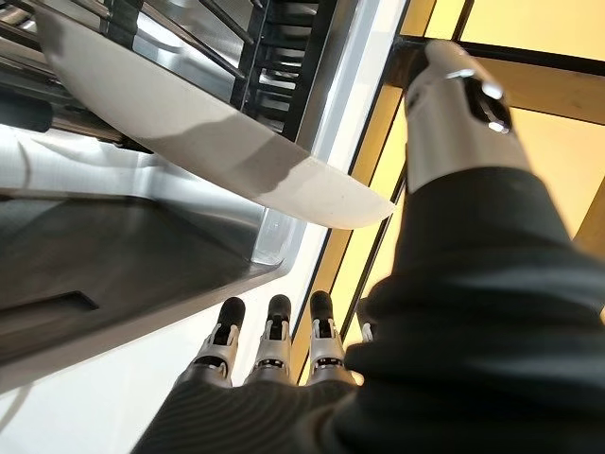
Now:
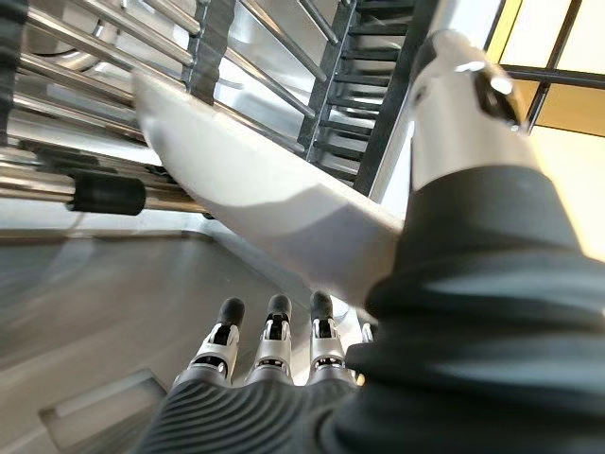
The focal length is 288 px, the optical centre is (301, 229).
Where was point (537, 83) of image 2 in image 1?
hidden
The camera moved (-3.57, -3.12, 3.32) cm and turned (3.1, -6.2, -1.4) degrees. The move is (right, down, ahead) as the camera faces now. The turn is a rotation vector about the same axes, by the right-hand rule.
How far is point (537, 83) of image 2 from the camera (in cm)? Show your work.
In image 1: hidden, so can't triangulate
Depth ≈ 32.0 cm
